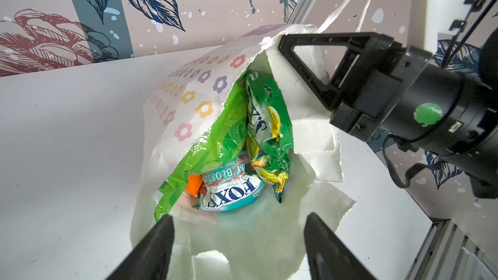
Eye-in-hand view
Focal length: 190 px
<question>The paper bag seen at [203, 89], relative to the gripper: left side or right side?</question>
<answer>Hmm, left.</answer>
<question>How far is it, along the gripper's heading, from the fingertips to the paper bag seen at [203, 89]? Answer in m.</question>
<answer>0.079 m forward.</answer>
